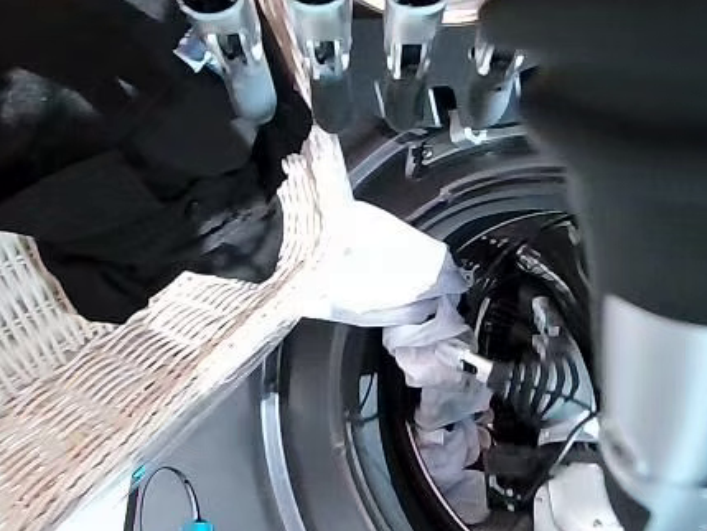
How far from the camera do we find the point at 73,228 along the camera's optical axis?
0.211 m

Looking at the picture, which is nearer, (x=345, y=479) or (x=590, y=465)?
(x=590, y=465)

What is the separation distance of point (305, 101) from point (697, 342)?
10.52 inches

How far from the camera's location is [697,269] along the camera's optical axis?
61mm

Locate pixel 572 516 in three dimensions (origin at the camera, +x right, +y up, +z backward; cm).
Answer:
(11.4, -13.0, -27.4)

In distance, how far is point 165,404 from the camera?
267 millimetres

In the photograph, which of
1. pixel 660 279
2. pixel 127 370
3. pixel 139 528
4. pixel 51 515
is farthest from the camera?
pixel 139 528

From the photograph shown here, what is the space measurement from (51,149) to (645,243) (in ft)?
0.675

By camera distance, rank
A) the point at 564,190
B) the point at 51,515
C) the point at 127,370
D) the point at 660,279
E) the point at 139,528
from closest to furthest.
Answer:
the point at 660,279
the point at 51,515
the point at 127,370
the point at 564,190
the point at 139,528

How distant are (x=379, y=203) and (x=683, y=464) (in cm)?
38.2

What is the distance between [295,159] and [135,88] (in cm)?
13.6

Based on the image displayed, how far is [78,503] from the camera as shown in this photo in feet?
0.759

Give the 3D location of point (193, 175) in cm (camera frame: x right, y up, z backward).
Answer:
(-7.0, 4.0, -22.5)

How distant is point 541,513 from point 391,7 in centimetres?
26.7

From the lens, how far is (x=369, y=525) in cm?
42.9

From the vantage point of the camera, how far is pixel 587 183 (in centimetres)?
6.5

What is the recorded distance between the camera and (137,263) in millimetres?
247

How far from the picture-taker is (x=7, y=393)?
0.258m

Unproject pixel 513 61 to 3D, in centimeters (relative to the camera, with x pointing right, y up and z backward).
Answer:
(4.5, 5.8, -14.8)

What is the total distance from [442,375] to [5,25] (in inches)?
15.22

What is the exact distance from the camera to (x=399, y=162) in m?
0.448

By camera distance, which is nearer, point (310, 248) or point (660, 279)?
point (660, 279)

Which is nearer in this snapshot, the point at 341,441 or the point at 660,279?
the point at 660,279
